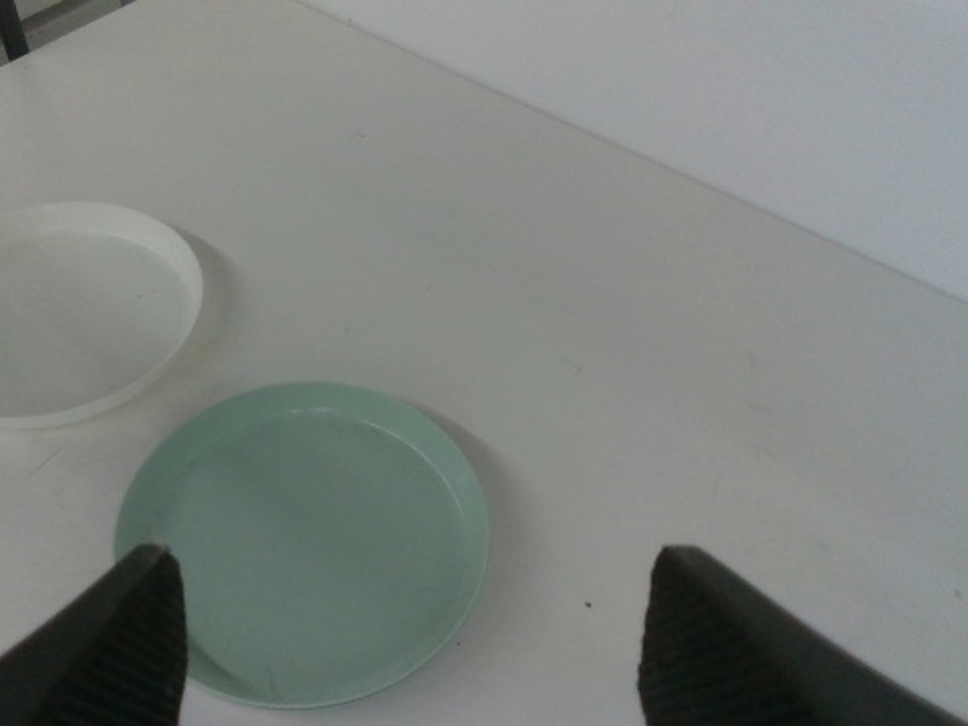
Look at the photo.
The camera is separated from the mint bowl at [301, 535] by 465 millimeters.
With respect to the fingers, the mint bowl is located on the left.
